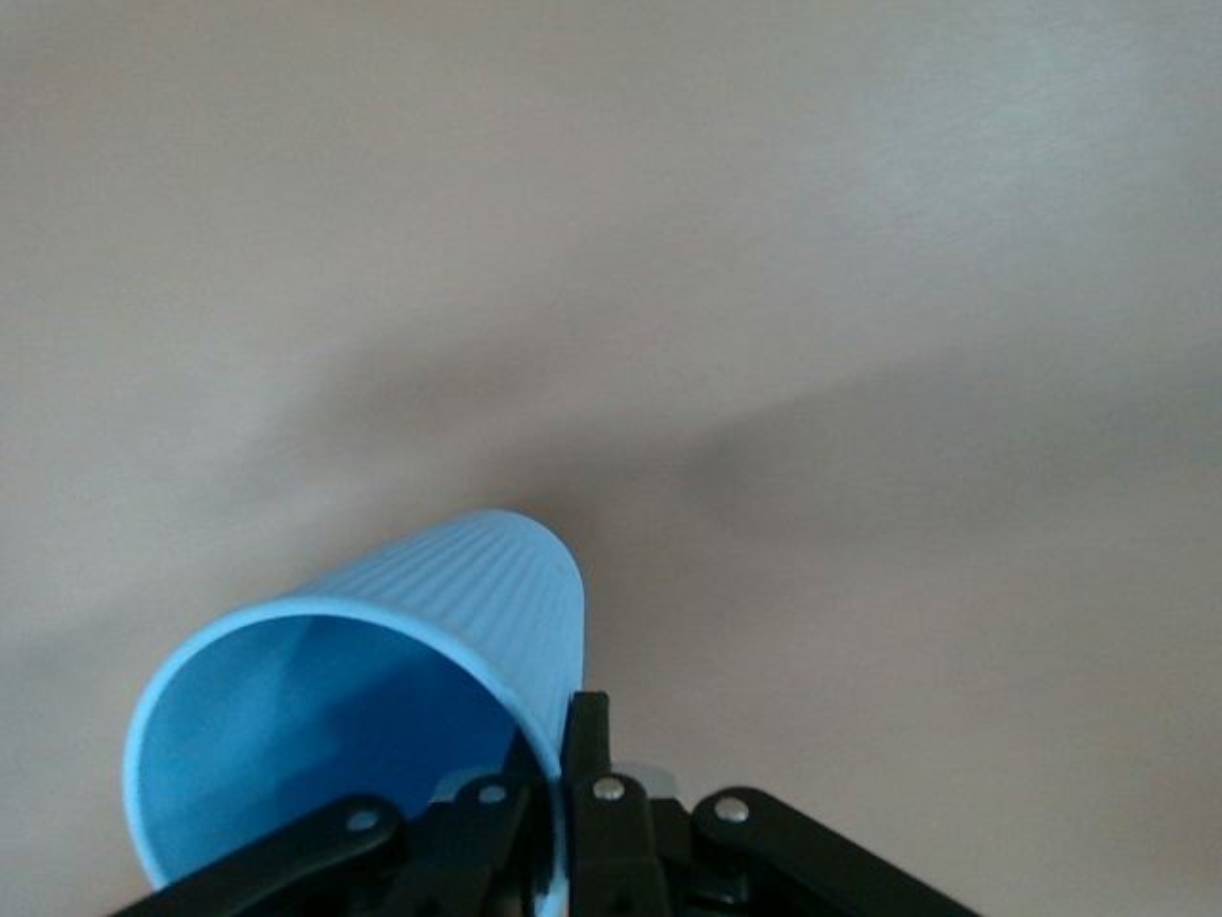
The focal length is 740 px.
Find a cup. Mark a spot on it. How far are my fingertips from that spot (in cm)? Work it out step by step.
Where the fingertips would meet: at (567, 730), depth ≈ 16.4 cm
Cup: at (388, 679), depth ≈ 20.5 cm
Ahead = object depth - fingertip depth = 20.5 - 16.4 = 4.1 cm
Right of the fingertips ≈ -5.2 cm
Down from the fingertips ≈ 0.1 cm
Straight-line distance = √(ahead² + right² + down²) = √(4.1² + (-5.2)² + 0.1²) = 6.6 cm
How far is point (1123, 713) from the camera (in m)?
0.334
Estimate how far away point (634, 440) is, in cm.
34.9
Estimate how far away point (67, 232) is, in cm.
37.2
